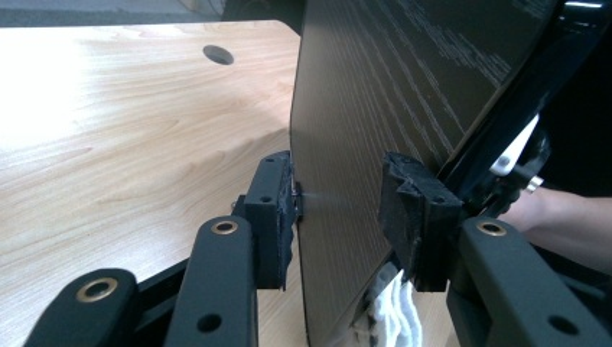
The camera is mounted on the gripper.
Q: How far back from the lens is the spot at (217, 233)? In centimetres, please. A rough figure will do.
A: 7 cm from the camera.
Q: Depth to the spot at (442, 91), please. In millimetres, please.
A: It's 89 mm away.
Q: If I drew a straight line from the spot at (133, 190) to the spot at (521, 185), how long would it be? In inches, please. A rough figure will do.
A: Looks like 12 in.
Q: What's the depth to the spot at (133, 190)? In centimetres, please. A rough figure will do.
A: About 29 cm from the camera.
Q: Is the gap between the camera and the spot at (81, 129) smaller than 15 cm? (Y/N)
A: N
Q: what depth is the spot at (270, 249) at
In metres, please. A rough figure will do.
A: The camera is 0.08 m from the spot at (270, 249).
